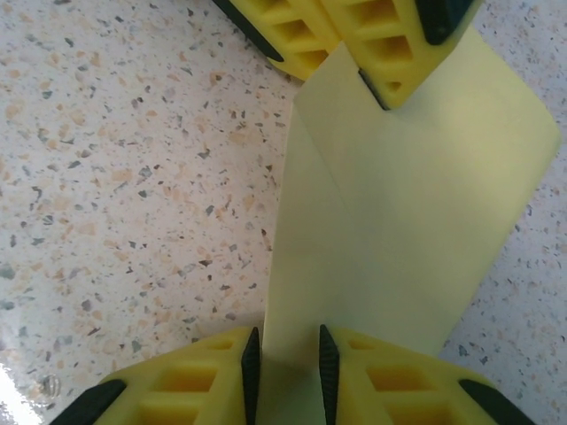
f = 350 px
Give the 3D distance separating the paper near (399,221) and point (526,41). In meters, please. Digits only.
0.119
Which is nearer in depth, point (247,127) or point (418,76)?
point (418,76)
what's the gap in depth from point (440,236) to point (526,41)
In meters, please. Digits only.
0.038
What's the depth to the paper near (399,221)? In meters, please. Digits only.
0.112
How far does point (307,251) lie from the point of view of this shot? In meters, please. Digits only.
0.097
